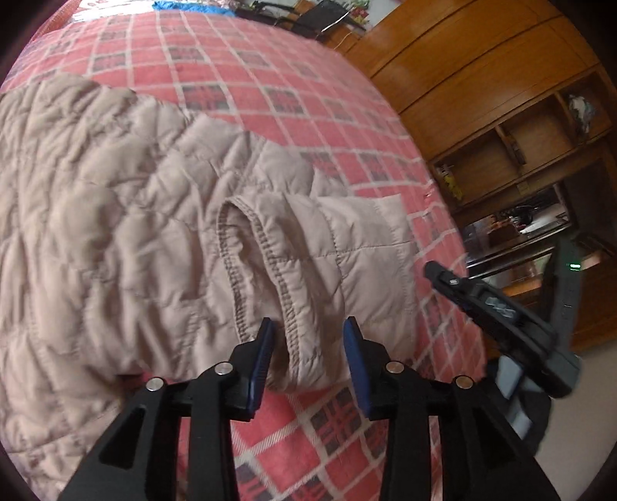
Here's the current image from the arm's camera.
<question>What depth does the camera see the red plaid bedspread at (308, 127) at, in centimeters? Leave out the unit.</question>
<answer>20.6</answer>
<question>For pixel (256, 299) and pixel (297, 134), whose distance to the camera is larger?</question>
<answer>pixel (297, 134)</answer>
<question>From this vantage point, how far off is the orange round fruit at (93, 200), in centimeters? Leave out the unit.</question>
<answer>orange round fruit not found</answer>
